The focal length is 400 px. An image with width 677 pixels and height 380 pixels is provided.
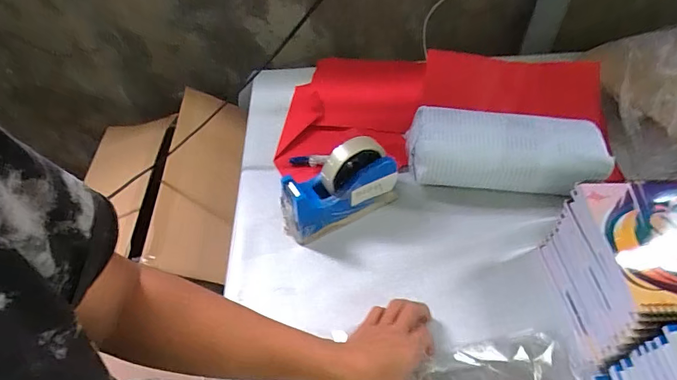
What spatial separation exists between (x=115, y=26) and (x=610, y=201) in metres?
0.920

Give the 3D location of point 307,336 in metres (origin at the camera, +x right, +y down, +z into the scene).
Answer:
(-0.029, 0.137, 0.372)

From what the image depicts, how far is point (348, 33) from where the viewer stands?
82.1 centimetres

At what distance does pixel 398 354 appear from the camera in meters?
0.389

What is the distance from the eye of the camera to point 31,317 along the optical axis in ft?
0.708

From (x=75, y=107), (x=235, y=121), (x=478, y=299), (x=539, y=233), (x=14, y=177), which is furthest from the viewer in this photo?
(x=75, y=107)

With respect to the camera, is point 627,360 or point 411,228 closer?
point 627,360

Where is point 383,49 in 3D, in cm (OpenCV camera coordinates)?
(9.9, -30.8, 87.5)

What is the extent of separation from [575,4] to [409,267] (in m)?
0.678

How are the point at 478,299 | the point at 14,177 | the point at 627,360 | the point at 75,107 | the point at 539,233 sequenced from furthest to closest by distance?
the point at 75,107, the point at 539,233, the point at 478,299, the point at 627,360, the point at 14,177

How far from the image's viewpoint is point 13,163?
225 mm

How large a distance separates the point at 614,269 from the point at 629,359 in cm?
8.8

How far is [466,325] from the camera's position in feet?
1.494

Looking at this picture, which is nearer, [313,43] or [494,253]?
[494,253]

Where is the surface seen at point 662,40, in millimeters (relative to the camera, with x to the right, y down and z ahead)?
(495, -228, 609)

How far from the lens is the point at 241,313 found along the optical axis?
0.368m

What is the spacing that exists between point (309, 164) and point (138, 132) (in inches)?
16.87

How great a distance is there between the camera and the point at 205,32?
2.745ft

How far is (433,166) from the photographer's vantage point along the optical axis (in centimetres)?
55.0

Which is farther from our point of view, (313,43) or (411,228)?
(313,43)

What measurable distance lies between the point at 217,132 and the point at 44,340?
2.002ft

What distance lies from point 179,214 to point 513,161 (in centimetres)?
50.5

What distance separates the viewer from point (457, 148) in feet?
1.745
